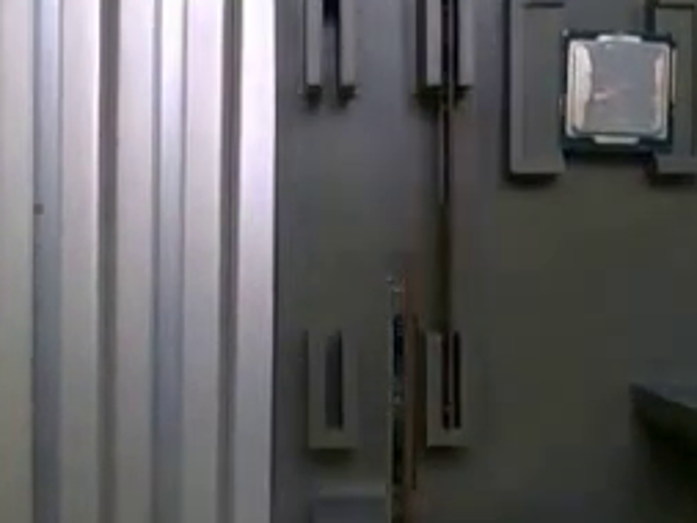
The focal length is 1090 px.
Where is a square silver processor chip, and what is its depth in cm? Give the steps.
Pixel: (615, 72)
Edge pixels: (619, 34), (619, 147)
Size in pixels = 147 − 34 = 113 px
Physical size ≈ 3.5 cm
Depth = focal length × physical size / size in pixels = 1090 × 3.5 / 113 = 33.8 cm
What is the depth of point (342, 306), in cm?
34.9
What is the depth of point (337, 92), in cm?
34.4
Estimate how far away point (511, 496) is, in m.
0.353
